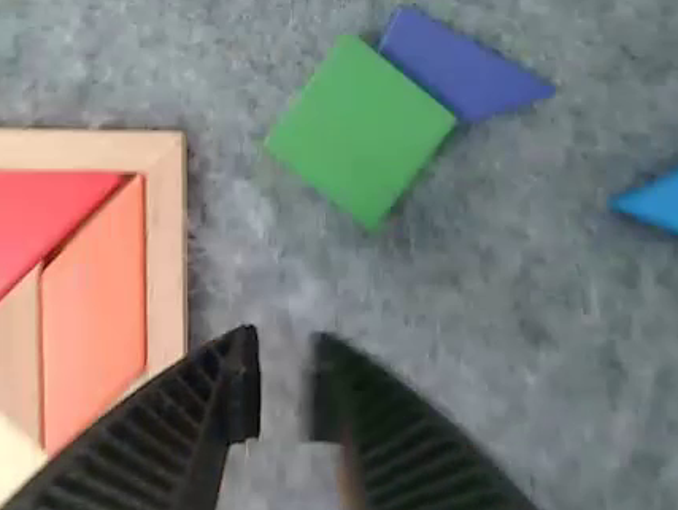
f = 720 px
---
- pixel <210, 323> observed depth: 0.193 m.
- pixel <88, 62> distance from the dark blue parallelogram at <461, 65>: 0.097 m.
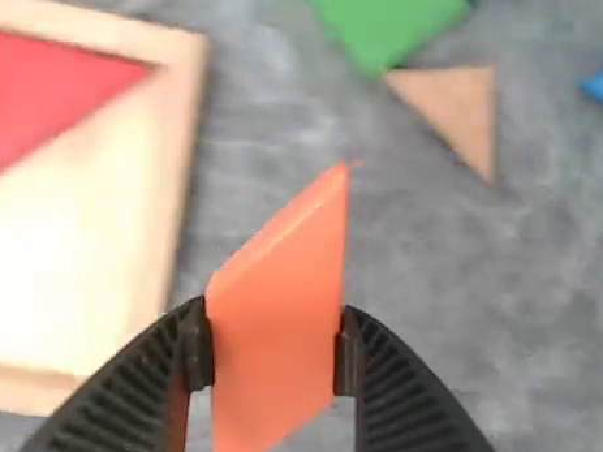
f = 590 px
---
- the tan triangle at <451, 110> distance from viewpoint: 0.186 m.
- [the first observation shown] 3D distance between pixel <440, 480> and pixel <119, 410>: 0.045 m.
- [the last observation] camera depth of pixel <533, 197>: 0.200 m.
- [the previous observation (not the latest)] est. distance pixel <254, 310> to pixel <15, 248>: 0.063 m.
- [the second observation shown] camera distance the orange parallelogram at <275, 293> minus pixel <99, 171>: -0.055 m.
